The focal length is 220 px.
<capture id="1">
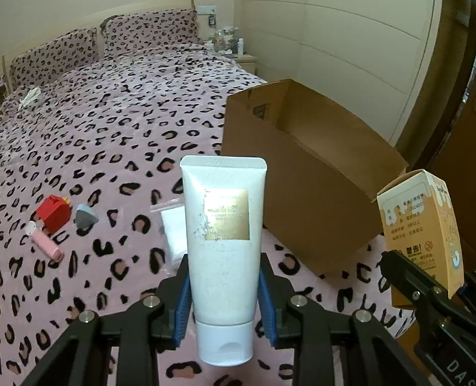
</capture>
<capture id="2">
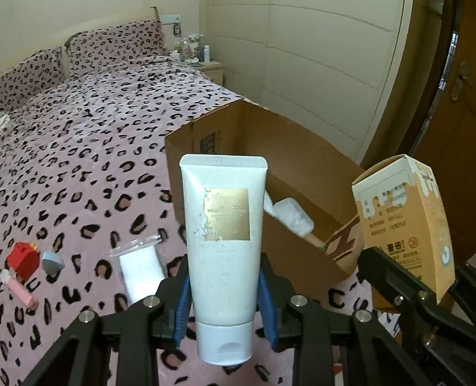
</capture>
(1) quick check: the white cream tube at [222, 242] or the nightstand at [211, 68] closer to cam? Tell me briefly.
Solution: It looks like the white cream tube is nearer.
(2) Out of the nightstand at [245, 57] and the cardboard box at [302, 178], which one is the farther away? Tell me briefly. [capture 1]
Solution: The nightstand is further.
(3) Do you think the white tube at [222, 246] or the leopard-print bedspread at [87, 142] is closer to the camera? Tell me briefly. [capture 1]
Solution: The white tube is the nearer one.
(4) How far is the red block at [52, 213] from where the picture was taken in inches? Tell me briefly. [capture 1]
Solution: 10.7 in, roughly.
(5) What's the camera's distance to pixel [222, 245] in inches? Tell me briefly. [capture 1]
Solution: 3.7 in from the camera.
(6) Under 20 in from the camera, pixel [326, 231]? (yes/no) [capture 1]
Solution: yes
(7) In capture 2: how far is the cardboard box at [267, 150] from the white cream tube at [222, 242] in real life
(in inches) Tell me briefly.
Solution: roughly 10.2 in
